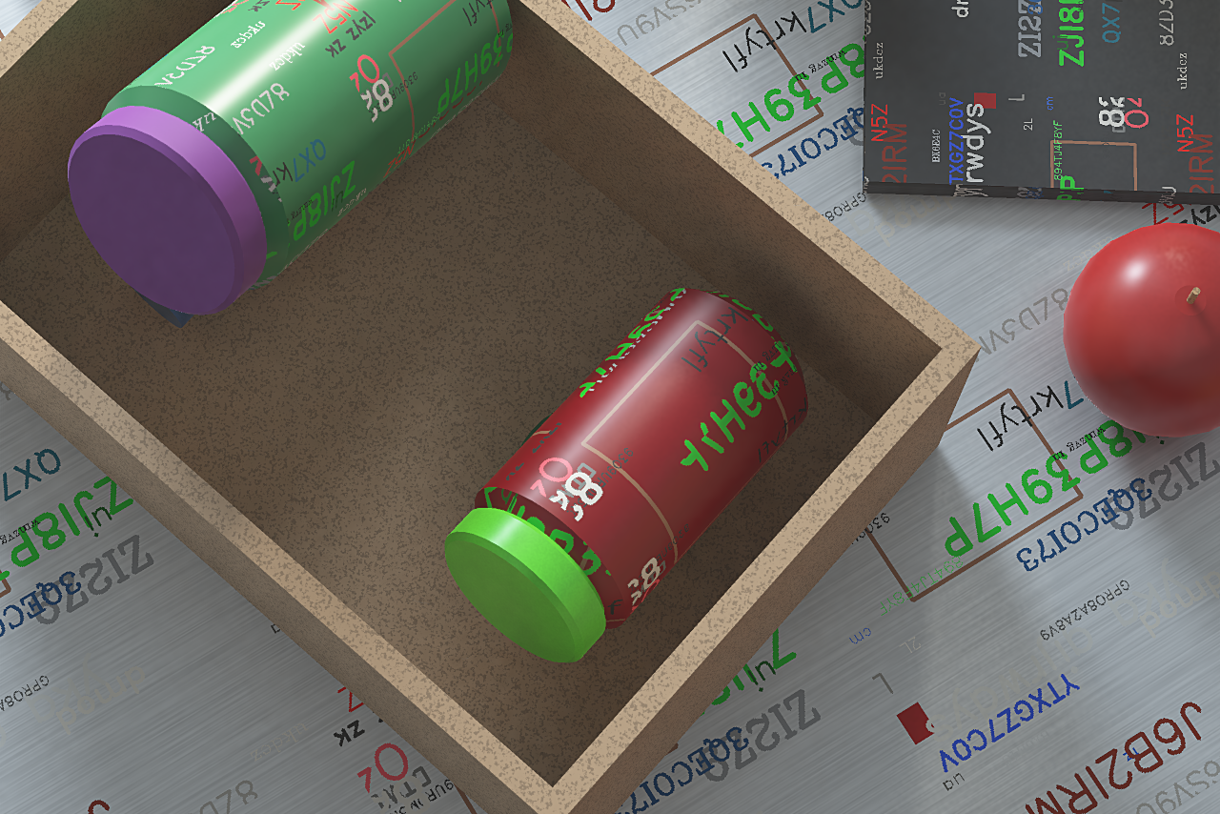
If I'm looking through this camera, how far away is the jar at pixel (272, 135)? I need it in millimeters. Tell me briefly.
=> The jar at pixel (272, 135) has a depth from the camera of 894 mm.
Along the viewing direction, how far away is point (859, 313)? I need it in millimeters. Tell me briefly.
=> The distance between the lens and point (859, 313) is 975 mm.
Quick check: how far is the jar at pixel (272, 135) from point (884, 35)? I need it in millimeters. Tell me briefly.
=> Between the jar at pixel (272, 135) and point (884, 35), the distance is 283 mm.
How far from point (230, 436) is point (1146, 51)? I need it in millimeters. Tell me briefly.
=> The distance from point (1146, 51) to point (230, 436) is 355 mm.
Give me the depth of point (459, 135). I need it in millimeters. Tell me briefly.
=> From where the picture was taken, point (459, 135) is about 1085 mm away.
